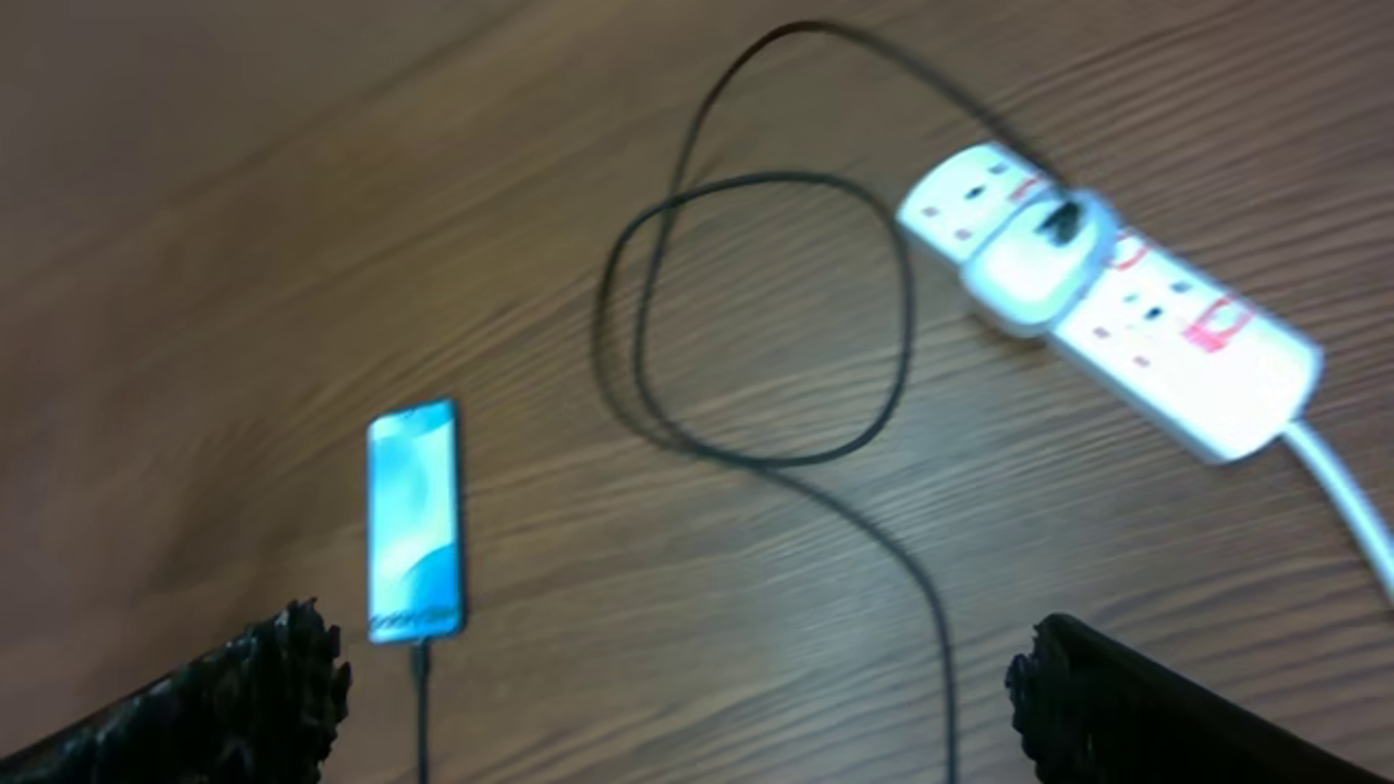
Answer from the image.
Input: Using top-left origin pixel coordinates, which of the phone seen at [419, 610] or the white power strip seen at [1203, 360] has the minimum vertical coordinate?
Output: the white power strip
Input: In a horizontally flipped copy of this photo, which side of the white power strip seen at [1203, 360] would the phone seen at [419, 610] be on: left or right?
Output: right
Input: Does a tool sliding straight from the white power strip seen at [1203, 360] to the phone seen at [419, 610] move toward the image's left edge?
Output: yes
